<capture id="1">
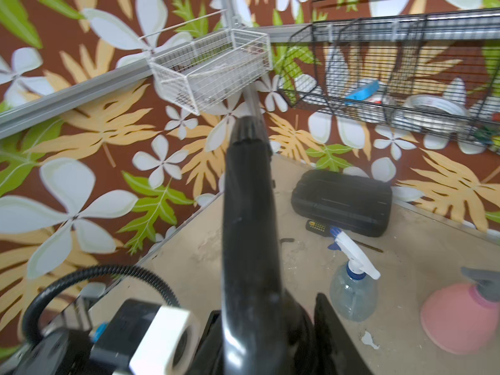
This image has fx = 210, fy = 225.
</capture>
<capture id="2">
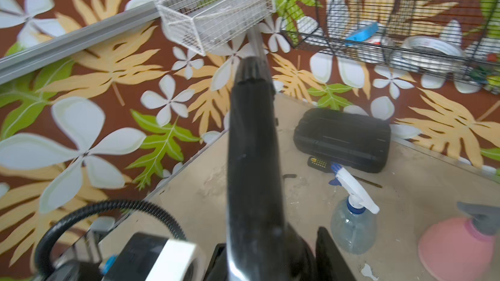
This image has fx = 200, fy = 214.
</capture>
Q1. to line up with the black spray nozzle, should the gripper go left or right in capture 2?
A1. right

